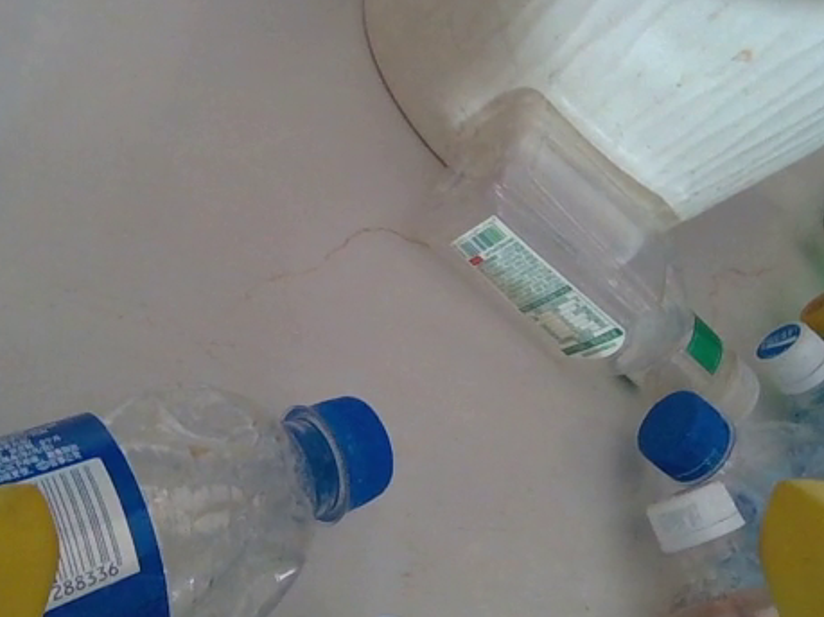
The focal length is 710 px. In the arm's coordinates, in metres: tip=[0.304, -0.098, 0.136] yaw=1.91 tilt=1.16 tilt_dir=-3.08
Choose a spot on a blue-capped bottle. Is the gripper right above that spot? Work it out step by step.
Blue-capped bottle: at (187, 495)
Going straight down, the gripper lands at: (222, 606)
Offset right in the picture ≈ -0.012 m
Offset up in the picture ≈ 0.019 m
Picture right, in the arm's axes = (cos(yaw), sin(yaw)) = (cos(1.91), sin(1.91)) = (-0.333, 0.943)
Picture up, in the arm's axes = (-sin(yaw), cos(yaw)) = (-0.943, -0.333)
Move = offset right × picture right + offset up × picture up = -0.012 × (-0.333, 0.943) + 0.019 × (-0.943, -0.333) = (-0.014, -0.018) m
Goal = tip + move = (0.304, -0.098) + (-0.014, -0.018) = (0.290, -0.116) m
Distance to move = √((-0.014)² + (-0.018)²) = 0.023 m
Lined up (within 0.02 m)? 0.023 ≥ 0.02, so no
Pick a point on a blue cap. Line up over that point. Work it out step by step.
Blue cap: at (686, 436)
Going straight down, the gripper lands at: (222, 606)
Offset right in the picture ≈ 0.175 m
Offset up in the picture ≈ 0.075 m
Picture right, in the arm's axes = (cos(yaw), sin(yaw)) = (cos(1.91), sin(1.91)) = (-0.333, 0.943)
Picture up, in the arm's axes = (-sin(yaw), cos(yaw)) = (-0.943, -0.333)
Move = offset right × picture right + offset up × picture up = 0.175 × (-0.333, 0.943) + 0.075 × (-0.943, -0.333) = (-0.129, 0.140) m
Goal = tip + move = (0.304, -0.098) + (-0.129, 0.140) = (0.175, 0.042) m
Distance to move = √((-0.129)² + 0.140²) = 0.190 m
Lined up to begin with (within 0.02 m)? 0.190 ≥ 0.02, so no
